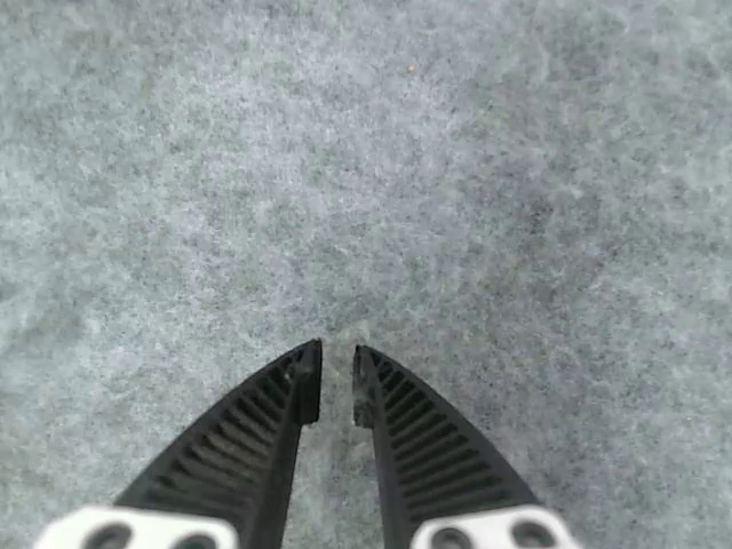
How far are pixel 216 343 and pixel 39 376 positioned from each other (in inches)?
2.13

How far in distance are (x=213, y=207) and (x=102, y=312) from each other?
0.148 ft

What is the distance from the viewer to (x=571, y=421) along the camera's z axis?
150 mm

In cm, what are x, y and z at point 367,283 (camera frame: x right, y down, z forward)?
(-0.3, 0.2, 15.1)

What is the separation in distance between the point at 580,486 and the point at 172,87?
6.62 inches

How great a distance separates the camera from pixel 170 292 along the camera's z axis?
152 millimetres

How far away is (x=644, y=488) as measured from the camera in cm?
14.9

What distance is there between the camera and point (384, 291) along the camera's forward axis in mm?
151

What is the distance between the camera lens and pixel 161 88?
0.16m

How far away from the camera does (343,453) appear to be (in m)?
0.15

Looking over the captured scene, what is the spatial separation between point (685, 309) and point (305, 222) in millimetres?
115

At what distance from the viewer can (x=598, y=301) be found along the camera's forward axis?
15.2 centimetres

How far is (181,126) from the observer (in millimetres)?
155

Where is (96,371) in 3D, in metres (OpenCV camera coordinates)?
(-0.082, 0.028, 0.152)

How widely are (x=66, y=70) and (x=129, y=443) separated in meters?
0.11

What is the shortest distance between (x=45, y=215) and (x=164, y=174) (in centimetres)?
3.8

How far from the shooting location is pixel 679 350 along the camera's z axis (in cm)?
15.2

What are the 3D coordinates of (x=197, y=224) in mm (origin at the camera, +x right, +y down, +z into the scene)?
(-53, -15, 152)
